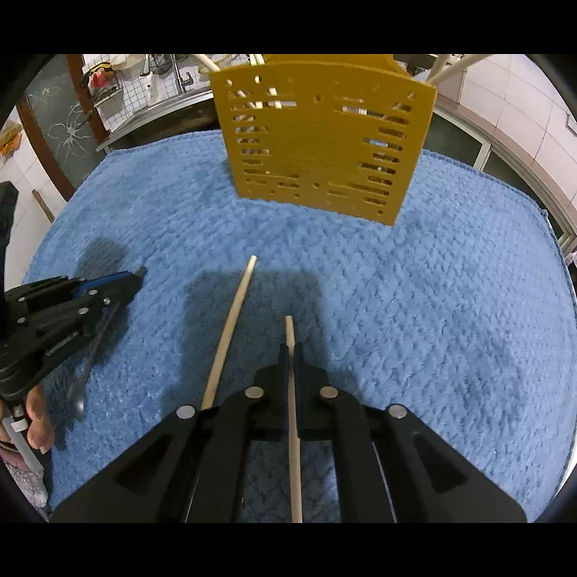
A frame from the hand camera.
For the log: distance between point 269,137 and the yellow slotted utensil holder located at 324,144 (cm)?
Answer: 4.2 cm.
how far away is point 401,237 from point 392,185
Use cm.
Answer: 4.8 cm.
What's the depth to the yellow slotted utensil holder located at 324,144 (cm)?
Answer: 13.2 cm.
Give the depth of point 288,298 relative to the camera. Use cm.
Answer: 15.0 cm.
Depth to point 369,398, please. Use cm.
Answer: 11.7 cm.
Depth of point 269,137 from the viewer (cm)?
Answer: 13.7 cm.
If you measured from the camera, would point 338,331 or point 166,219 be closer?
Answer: Point 338,331.
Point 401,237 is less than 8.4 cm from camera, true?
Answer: Nope.
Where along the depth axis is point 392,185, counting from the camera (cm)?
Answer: 14.4 cm.
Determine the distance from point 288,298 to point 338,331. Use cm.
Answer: 4.0 cm.
